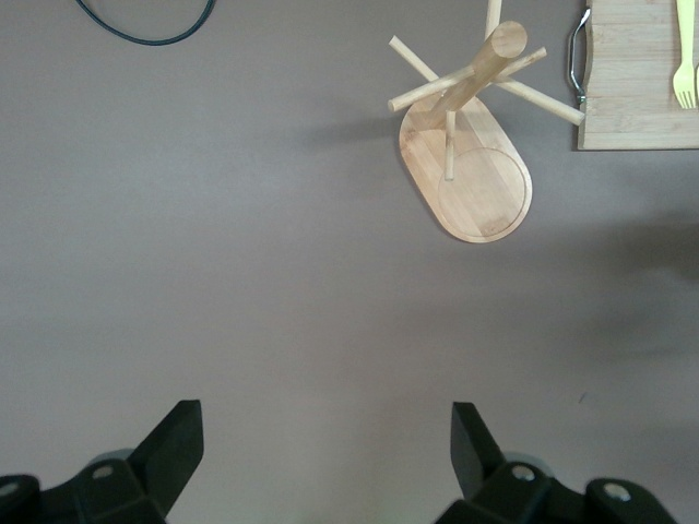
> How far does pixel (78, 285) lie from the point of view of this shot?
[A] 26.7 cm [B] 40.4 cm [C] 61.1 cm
[C] 61.1 cm
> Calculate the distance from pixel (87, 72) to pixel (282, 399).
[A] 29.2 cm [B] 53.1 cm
[B] 53.1 cm
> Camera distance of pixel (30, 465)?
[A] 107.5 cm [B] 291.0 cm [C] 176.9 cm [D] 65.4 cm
[D] 65.4 cm
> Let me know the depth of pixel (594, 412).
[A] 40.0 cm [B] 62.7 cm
[B] 62.7 cm
